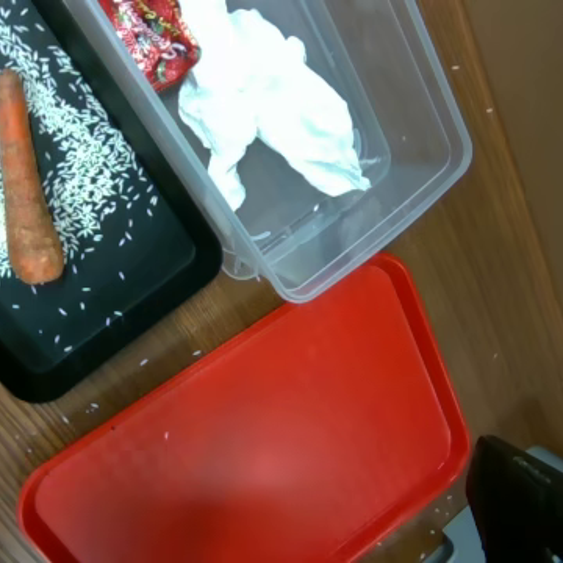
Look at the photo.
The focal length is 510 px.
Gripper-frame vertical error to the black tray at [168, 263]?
down 9.6 cm

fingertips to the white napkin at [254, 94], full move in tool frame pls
right 2.0 cm; up 3.3 cm; forward 32.7 cm

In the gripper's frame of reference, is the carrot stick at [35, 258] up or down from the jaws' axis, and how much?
down 6.4 cm

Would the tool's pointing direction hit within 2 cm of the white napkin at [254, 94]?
no

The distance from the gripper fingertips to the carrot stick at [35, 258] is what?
28.4 cm

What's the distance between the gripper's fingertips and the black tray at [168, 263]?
32.7 cm

